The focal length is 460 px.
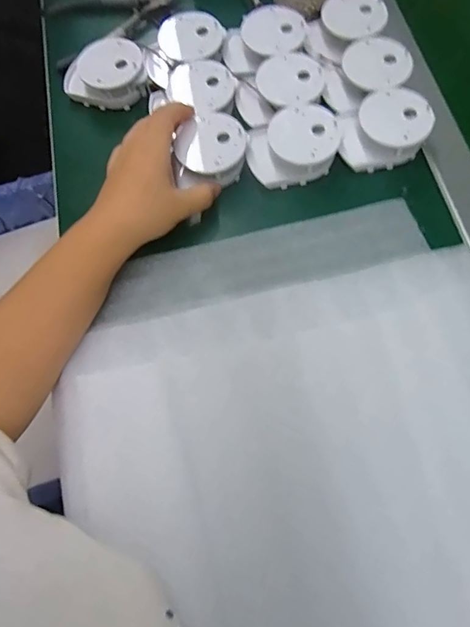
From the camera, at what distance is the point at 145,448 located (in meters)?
0.323

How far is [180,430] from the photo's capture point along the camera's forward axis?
325 mm

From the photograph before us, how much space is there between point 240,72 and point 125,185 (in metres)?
0.195

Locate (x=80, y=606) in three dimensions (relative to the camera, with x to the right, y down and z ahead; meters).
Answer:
(-0.078, 0.148, 0.234)

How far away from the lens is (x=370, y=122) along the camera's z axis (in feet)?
1.332

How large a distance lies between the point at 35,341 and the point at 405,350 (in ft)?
0.918

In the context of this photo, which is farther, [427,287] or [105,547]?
[427,287]

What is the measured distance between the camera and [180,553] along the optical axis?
0.296 m

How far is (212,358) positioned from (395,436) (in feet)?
0.461

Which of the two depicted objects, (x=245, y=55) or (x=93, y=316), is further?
(x=245, y=55)

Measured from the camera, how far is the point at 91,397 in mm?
342

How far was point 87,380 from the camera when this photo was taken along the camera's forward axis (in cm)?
34.8

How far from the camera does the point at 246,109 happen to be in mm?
440

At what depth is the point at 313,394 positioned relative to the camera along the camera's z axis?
1.060 ft

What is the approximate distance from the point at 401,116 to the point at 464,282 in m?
0.157

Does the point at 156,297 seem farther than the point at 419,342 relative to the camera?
Yes

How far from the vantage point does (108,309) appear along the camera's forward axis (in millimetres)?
385

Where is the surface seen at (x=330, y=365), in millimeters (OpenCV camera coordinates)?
(69, 37, 331)

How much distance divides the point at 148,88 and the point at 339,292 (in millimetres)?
289

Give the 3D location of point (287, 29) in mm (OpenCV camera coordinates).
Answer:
(52, -282, 447)

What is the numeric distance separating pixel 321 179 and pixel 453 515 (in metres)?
0.291

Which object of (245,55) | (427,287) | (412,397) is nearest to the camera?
(412,397)

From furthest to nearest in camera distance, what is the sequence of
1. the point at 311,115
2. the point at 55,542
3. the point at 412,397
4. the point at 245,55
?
the point at 245,55 > the point at 311,115 > the point at 412,397 > the point at 55,542
